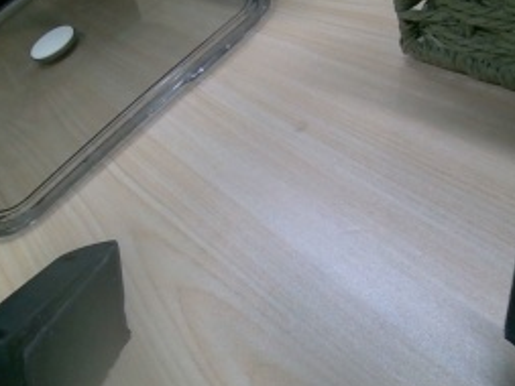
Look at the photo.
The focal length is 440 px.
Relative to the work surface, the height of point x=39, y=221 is 0 cm.
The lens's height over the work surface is 12 cm.
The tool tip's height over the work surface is 3 cm.
